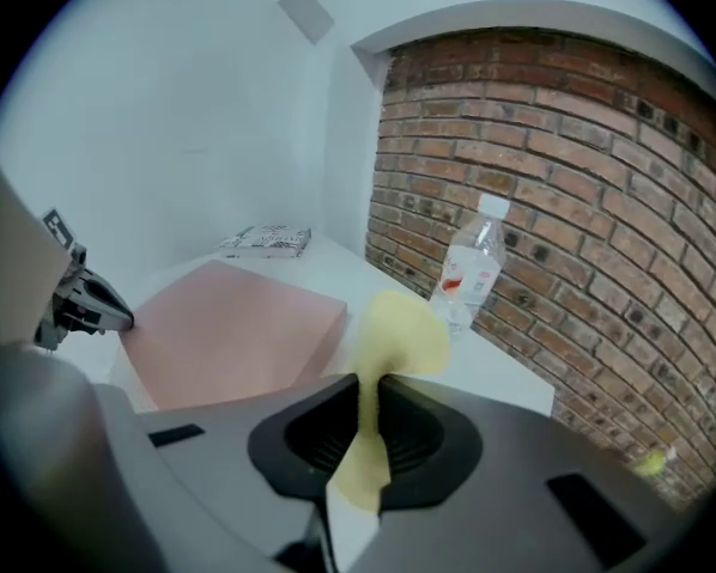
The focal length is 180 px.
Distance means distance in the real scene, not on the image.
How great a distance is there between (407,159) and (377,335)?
0.59m

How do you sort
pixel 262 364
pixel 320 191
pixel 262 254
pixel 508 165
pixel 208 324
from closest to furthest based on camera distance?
pixel 262 364
pixel 208 324
pixel 508 165
pixel 262 254
pixel 320 191

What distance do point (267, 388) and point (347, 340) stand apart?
0.15 meters

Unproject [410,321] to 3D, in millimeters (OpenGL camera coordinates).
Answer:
(34, -23, -116)

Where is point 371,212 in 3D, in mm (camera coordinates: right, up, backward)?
(53, 294, -685)

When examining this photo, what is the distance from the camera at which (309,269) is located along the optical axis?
17.10 inches

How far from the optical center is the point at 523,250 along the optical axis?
0.33 m

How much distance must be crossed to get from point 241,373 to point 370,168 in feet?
2.32

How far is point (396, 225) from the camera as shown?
61.1 cm

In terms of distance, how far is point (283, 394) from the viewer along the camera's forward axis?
7.5 cm

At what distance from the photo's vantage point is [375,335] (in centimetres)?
11.0

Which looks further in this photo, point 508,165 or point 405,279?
point 405,279

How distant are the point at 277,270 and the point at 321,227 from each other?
283 millimetres

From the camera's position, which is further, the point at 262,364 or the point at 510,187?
the point at 510,187

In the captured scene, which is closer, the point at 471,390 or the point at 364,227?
the point at 471,390

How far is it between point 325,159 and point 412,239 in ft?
1.27

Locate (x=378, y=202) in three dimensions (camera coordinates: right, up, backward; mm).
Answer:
(77, 315, -640)

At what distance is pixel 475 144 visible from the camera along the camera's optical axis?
0.33 meters

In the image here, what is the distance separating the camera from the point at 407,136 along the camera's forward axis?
457 millimetres

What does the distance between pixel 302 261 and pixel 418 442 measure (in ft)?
1.51

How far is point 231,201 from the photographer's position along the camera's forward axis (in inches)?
20.29

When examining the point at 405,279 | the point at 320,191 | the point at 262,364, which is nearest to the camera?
the point at 262,364

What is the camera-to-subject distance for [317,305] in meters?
0.25
